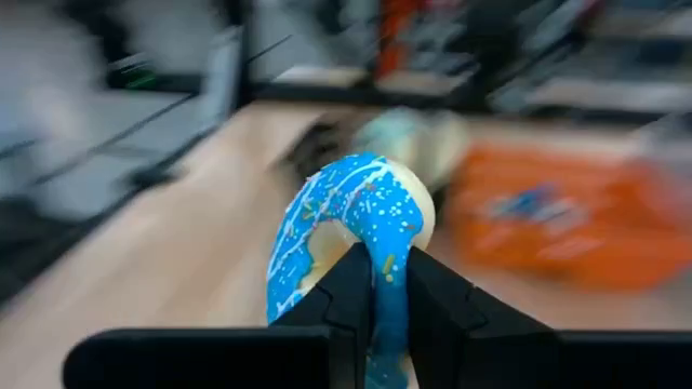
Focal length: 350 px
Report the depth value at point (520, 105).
49.0 cm.
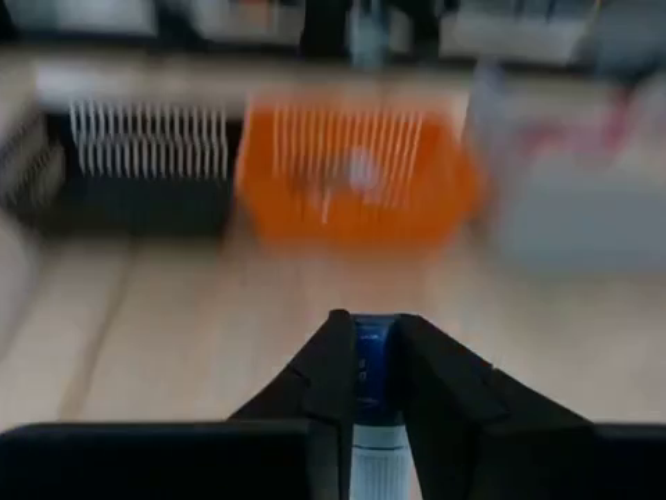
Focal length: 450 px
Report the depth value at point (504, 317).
27.4 cm.
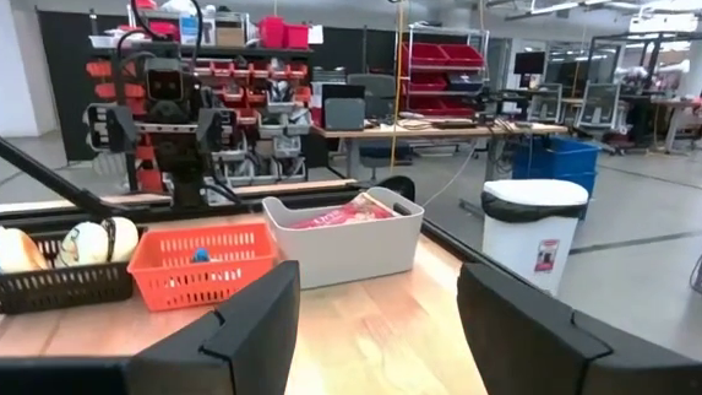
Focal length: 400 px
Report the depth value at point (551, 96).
540.4 cm.
